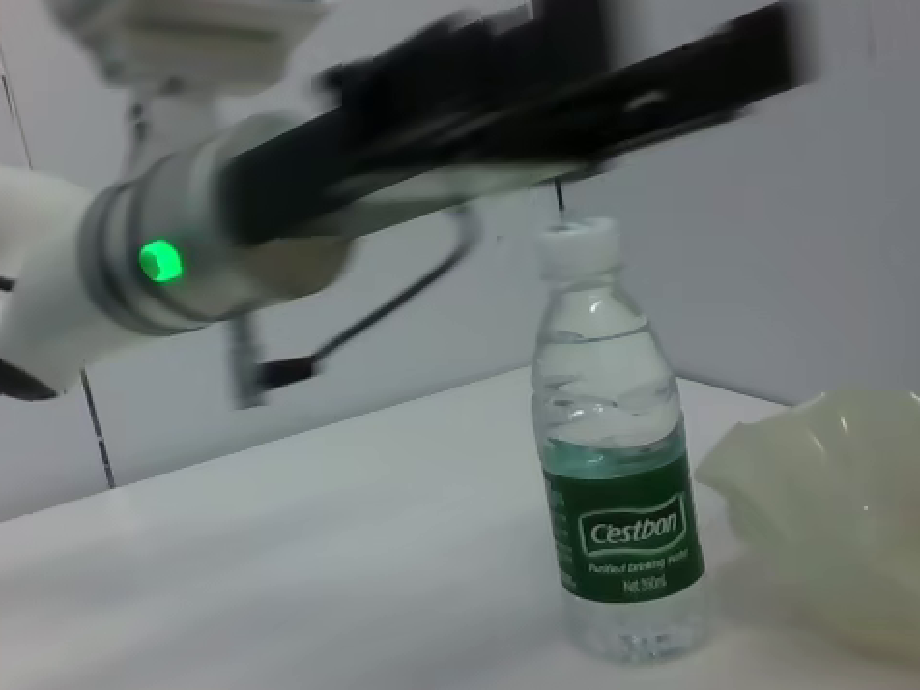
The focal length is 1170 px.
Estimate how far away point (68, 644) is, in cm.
60.9
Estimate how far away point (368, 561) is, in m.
0.638
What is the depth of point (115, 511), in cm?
81.0
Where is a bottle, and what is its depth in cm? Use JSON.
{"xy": [607, 410], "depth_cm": 45.8}
